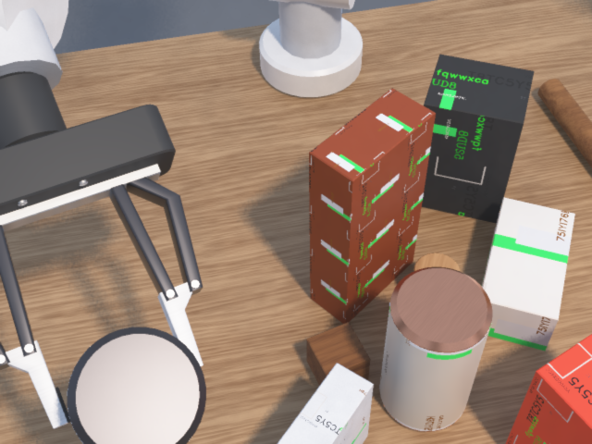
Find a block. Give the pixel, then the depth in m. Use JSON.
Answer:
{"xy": [337, 351], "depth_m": 0.605}

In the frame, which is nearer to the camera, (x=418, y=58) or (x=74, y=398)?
(x=74, y=398)

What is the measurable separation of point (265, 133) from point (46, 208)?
1.227 ft

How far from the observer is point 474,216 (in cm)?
72.6

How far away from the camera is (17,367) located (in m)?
0.431

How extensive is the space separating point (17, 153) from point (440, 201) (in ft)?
1.306

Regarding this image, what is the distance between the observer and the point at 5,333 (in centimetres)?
66.2

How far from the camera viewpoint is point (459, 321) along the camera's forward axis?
0.518 metres

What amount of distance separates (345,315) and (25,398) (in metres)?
0.255

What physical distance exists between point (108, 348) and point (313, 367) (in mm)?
261

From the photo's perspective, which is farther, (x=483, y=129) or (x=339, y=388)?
(x=483, y=129)

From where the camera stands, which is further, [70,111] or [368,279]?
[70,111]

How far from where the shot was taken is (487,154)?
2.186 ft

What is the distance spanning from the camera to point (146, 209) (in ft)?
2.440

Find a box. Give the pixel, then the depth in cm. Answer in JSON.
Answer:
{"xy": [366, 203], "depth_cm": 56.1}

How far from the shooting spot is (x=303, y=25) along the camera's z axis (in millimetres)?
789

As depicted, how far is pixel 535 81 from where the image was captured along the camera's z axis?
844 mm

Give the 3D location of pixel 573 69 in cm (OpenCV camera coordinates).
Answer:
(29.2, -16.0, 85.5)

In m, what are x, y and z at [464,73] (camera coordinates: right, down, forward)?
(0.138, -0.122, 0.668)
